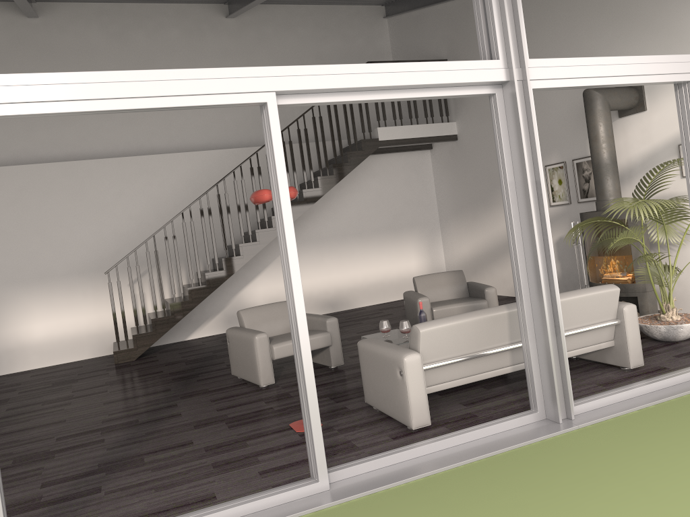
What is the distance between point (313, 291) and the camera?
10.3m

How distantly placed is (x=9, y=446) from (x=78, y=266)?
4408 millimetres

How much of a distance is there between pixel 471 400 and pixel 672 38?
178 inches

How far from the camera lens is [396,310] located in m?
9.66

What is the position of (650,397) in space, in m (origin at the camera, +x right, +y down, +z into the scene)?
(2.06, 1.10, 4.03)

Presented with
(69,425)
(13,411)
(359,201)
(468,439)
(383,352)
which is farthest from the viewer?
(359,201)

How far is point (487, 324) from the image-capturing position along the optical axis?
425 centimetres

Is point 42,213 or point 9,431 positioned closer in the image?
point 9,431

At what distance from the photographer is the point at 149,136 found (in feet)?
34.2

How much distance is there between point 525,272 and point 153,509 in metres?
2.65

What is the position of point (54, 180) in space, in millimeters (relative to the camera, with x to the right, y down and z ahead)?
(-4356, -830, 8945)

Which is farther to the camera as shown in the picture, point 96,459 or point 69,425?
point 69,425

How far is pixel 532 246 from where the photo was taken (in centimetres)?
380

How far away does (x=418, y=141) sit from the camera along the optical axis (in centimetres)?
1006

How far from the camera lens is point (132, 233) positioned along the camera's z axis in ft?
30.5

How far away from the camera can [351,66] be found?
341 centimetres

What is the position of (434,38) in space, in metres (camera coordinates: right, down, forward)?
(1.59, -3.50, 10.61)

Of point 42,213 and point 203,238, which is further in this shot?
point 203,238

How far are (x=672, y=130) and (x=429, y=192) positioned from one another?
16.9 feet

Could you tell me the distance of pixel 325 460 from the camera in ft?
10.7

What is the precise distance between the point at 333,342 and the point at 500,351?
87.9 inches

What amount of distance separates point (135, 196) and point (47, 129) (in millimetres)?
2045

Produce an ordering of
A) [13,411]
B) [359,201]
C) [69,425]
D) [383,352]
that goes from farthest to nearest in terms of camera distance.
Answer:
[359,201] → [13,411] → [69,425] → [383,352]
